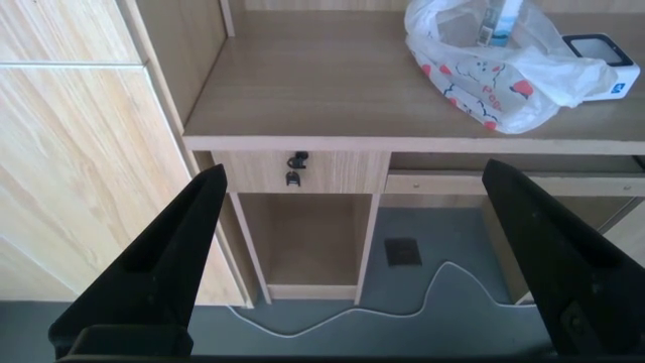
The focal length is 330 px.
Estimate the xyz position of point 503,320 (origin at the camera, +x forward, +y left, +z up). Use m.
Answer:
(1.039, -0.560, -0.402)

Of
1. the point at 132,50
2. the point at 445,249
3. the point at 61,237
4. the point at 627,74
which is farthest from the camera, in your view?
the point at 445,249

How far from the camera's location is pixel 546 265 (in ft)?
0.303

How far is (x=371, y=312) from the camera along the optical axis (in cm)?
104.2

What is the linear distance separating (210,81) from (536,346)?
1142 mm

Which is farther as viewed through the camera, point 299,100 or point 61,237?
point 61,237

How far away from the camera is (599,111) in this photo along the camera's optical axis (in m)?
0.559

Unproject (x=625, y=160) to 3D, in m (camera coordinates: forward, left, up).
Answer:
(0.613, -0.553, 0.056)

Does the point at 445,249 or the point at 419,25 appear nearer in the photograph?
the point at 419,25

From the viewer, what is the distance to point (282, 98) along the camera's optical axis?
0.569m

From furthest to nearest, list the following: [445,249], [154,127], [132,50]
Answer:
[445,249] > [154,127] > [132,50]

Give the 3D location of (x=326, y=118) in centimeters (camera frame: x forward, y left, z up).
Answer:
(53.5, -0.5, 11.5)

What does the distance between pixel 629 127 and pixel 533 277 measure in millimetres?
621

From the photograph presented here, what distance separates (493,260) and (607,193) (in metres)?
0.582

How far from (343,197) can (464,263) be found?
473 millimetres

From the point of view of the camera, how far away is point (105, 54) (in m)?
0.407

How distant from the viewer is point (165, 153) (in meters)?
0.527

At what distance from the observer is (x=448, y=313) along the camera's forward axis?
1046 millimetres

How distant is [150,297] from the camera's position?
0.078m

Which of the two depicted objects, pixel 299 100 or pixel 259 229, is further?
pixel 259 229

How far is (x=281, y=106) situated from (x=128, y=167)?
0.273 m

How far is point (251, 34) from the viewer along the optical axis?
2.335ft

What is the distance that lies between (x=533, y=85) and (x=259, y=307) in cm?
91.6
